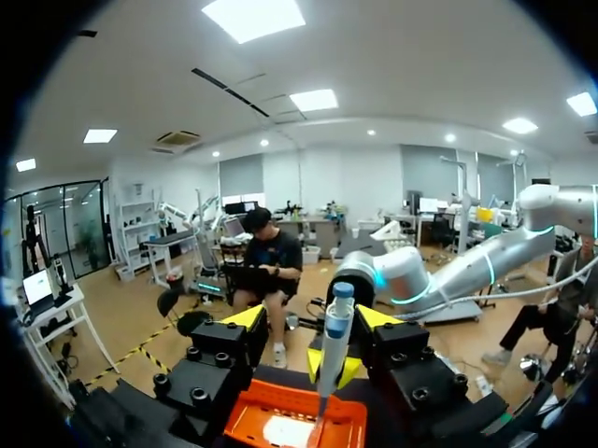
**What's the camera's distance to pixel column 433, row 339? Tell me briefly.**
The depth is 1.34 meters.

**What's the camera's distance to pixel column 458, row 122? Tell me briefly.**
The depth is 2.45 meters.

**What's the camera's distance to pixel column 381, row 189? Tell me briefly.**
The depth is 4.64 meters.

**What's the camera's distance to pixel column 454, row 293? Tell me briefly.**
The depth is 0.33 meters.

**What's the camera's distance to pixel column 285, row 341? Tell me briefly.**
The depth is 1.60 meters.

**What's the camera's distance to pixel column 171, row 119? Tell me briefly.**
The depth is 2.06 meters.

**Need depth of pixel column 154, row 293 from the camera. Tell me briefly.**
Pixel column 154, row 293 sits about 2.24 meters away.

